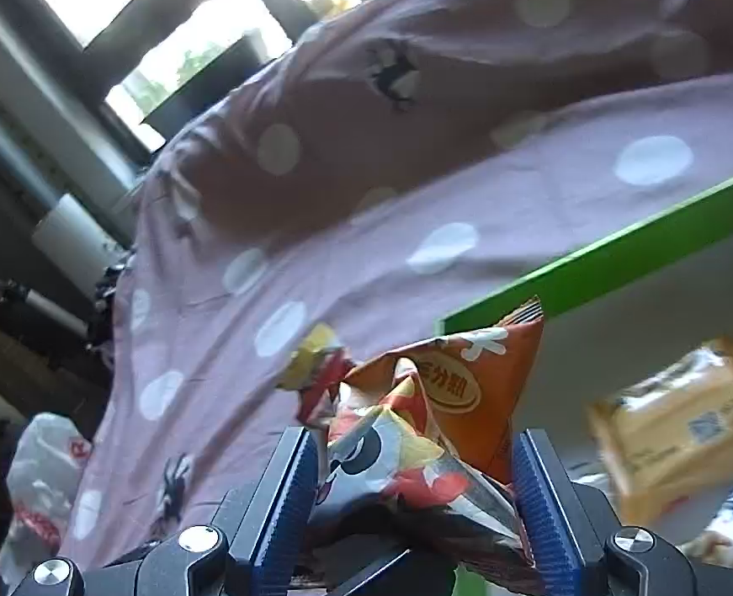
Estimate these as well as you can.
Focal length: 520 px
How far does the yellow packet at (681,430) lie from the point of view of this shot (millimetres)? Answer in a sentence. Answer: The yellow packet at (681,430) appears at a camera distance of 192 mm.
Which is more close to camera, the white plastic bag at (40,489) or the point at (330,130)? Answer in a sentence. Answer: Looking at the white plastic bag at (40,489) and the point at (330,130), the camera sits closer to the point at (330,130).
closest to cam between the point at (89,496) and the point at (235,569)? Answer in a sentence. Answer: For the point at (89,496) versus the point at (235,569), closer to the camera is the point at (235,569).
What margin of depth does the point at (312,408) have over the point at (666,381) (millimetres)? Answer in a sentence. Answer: The camera's distance to the point at (312,408) is greater than its distance to the point at (666,381) by 160 mm.
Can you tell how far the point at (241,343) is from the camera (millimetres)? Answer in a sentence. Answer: The distance between the lens and the point at (241,343) is 573 mm.
